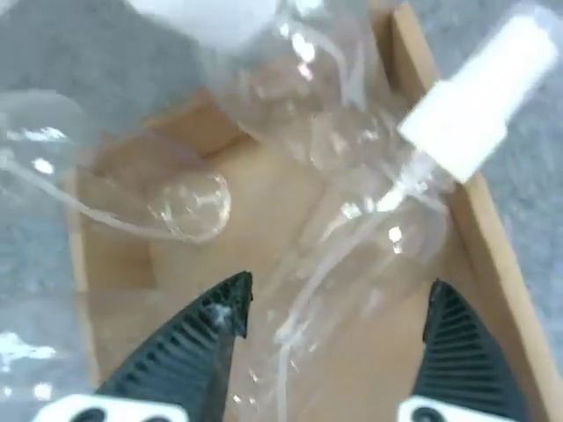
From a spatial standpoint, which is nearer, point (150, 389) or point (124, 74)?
point (150, 389)

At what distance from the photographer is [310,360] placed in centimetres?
16.6

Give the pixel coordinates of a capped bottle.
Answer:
(352, 236)

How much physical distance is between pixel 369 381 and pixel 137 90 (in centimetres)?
19.1

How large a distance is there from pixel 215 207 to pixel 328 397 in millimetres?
98

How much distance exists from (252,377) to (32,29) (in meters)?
0.271

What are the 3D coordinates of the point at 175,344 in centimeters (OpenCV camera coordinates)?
(-2.8, 3.2, 9.5)

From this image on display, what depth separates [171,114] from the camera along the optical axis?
0.529ft

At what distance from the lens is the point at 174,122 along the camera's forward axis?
164 millimetres

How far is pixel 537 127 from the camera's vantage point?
14.5cm

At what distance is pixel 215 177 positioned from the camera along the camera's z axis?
7.63 inches

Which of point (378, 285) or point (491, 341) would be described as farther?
point (378, 285)

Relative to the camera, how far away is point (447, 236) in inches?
5.96

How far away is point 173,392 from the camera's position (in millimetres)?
83

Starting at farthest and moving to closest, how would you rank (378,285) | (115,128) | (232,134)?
(115,128) → (232,134) → (378,285)

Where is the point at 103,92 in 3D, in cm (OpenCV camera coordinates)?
(-11.1, -7.0, 23.5)

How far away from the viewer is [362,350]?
0.158 meters

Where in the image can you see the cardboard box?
(493, 236)

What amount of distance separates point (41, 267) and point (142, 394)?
0.197 metres
